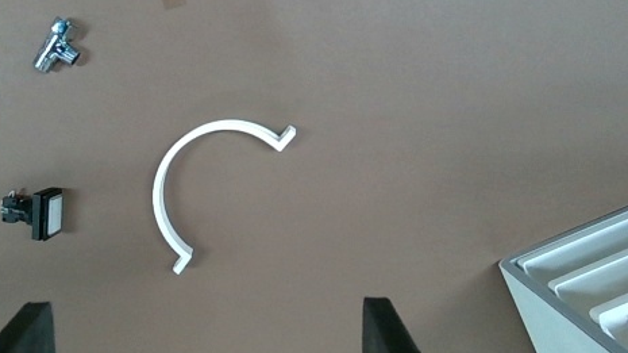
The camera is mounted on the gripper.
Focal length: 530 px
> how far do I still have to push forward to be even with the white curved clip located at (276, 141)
0.382 meters
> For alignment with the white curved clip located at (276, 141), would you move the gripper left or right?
Right
